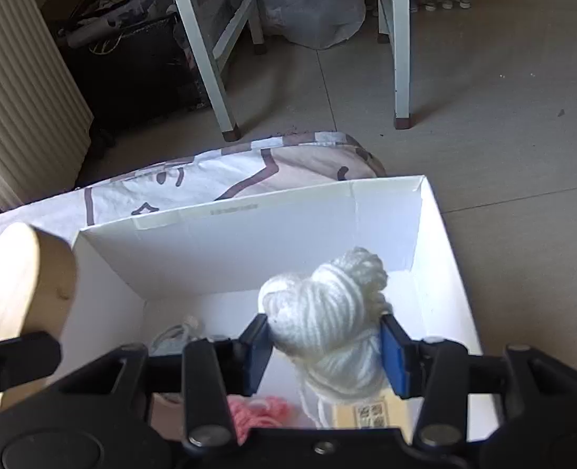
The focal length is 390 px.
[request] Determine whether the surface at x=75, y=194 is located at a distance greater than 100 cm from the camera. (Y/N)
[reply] N
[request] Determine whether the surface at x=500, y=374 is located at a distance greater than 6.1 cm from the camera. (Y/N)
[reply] Y
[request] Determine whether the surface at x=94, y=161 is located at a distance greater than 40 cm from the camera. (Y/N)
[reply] Y
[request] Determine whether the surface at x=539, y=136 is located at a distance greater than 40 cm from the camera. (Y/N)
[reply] Y
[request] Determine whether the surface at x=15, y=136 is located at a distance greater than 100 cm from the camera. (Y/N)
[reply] N
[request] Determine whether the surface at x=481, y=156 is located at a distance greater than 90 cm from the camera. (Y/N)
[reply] N
